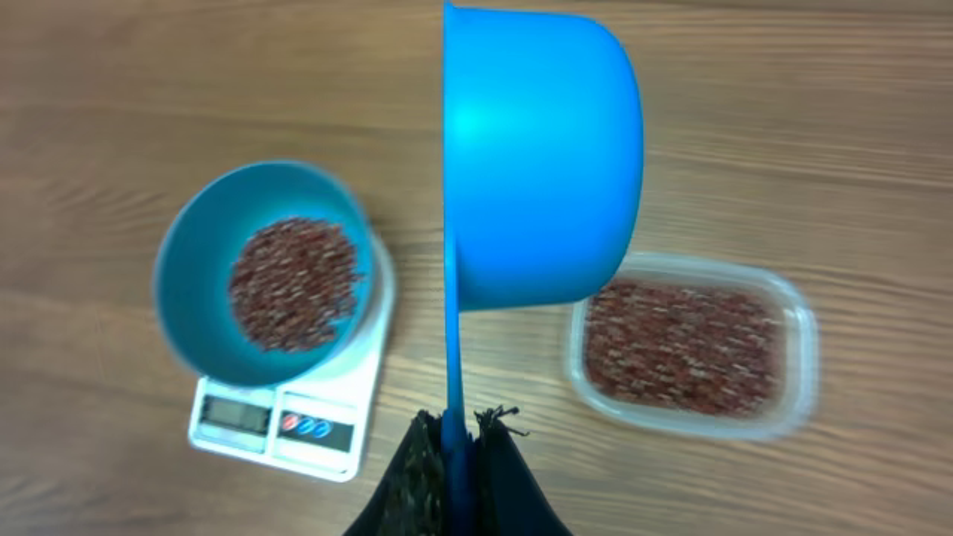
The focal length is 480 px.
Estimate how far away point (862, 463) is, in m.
0.36
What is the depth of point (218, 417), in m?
0.41
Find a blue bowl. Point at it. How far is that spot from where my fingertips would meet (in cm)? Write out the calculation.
Where the fingertips would meet: pixel (471, 442), depth ≈ 9.5 cm
Blue bowl: pixel (276, 191), depth ≈ 38.8 cm
Ahead = object depth - fingertip depth = 38.8 - 9.5 = 29.3 cm
Right of the fingertips ≈ -15.8 cm
Down from the fingertips ≈ -9.5 cm
Straight-line distance = √(ahead² + right² + down²) = √(29.3² + (-15.8)² + (-9.5)²) = 34.6 cm
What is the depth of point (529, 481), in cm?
6.6
